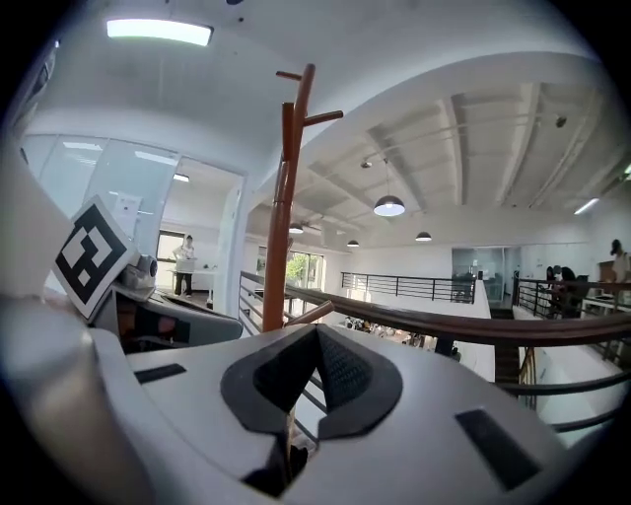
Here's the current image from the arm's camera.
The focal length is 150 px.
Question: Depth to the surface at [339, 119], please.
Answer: 85.0cm.

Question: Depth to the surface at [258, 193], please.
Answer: 210.0cm.

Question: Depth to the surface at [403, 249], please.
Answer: 542.7cm.

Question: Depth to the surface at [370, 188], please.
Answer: 416.3cm.

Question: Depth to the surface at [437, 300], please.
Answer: 421.3cm.

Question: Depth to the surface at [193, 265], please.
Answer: 294.0cm.

